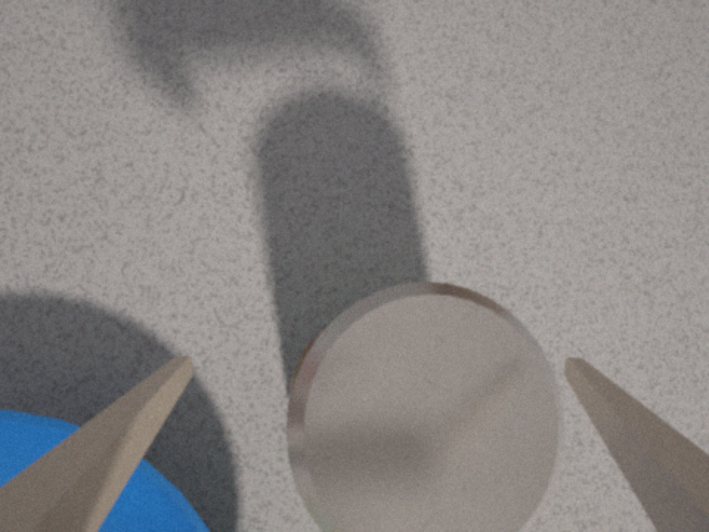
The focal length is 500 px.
Comparing the can at (424, 415) with the spot at (0, 28), the fingertips are nearer to the can at (424, 415).
The along-axis distance from the fingertips to the spot at (600, 108) works out to 7 inches.
The lateral shift required before the jaws line up with the spot at (600, 108) is 5 inches to the right.
The tool-frame vertical offset from the gripper line to the spot at (600, 108) comes out to 2 inches up.
